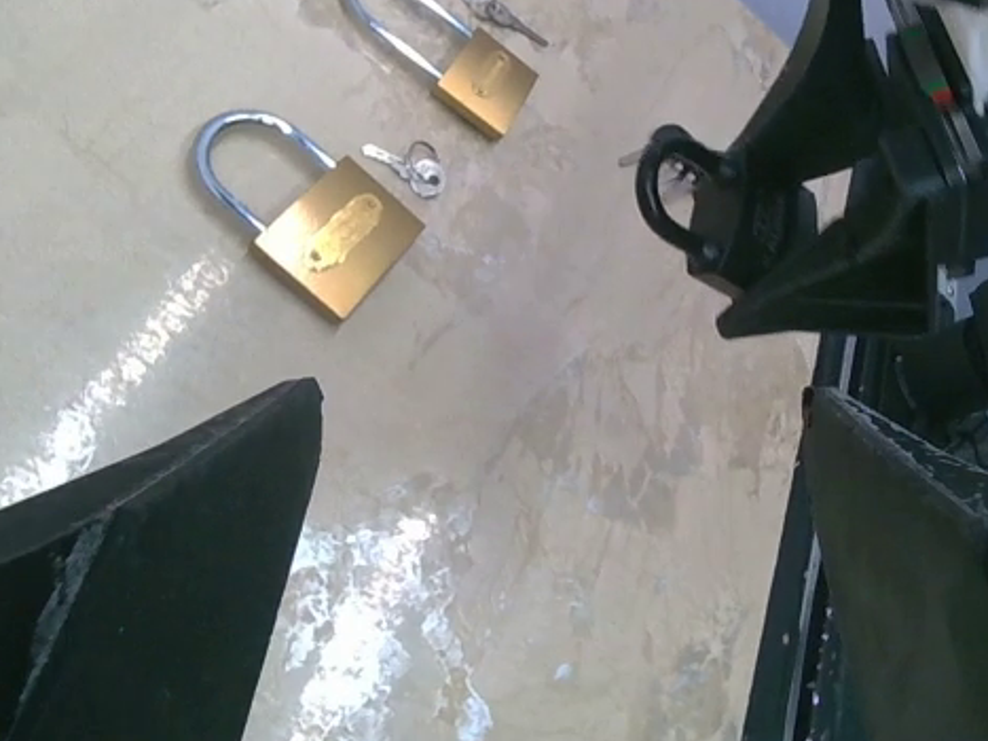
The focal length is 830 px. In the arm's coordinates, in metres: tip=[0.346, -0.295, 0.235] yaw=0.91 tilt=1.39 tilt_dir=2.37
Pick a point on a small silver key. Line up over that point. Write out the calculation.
Small silver key: at (417, 166)
Spot straight below the gripper: (264, 577)
Offset right in the image: about 0.036 m
Offset up in the image: about 0.203 m
Image right, in the arm's axes = (cos(yaw), sin(yaw)) = (cos(0.91), sin(0.91)) = (0.614, 0.790)
Image up, in the arm's axes = (-sin(yaw), cos(yaw)) = (-0.790, 0.614)
Move = offset right * image right + offset up * image up = 0.036 * (0.614, 0.790) + 0.203 * (-0.790, 0.614) = (-0.138, 0.153) m
Goal = tip + move = (0.346, -0.295) + (-0.138, 0.153) = (0.208, -0.142) m
Distance to move = sqrt((-0.138)^2 + 0.153^2) = 0.206 m
Lined up already (within 0.02 m)? 0.206 >= 0.02, so no
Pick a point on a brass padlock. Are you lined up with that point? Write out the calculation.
Brass padlock: at (348, 229)
Spot straight below the gripper: (264, 577)
Offset right in the image: about 0.004 m
Offset up in the image: about 0.146 m
Image right, in the arm's axes = (cos(yaw), sin(yaw)) = (cos(0.91), sin(0.91)) = (0.614, 0.790)
Image up, in the arm's axes = (-sin(yaw), cos(yaw)) = (-0.790, 0.614)
Move = offset right * image right + offset up * image up = 0.004 * (0.614, 0.790) + 0.146 * (-0.790, 0.614) = (-0.113, 0.093) m
Goal = tip + move = (0.346, -0.295) + (-0.113, 0.093) = (0.233, -0.202) m
Distance to move = sqrt((-0.113)^2 + 0.093^2) = 0.146 m
Lined up (within 0.02 m)? 0.146 >= 0.02, so no
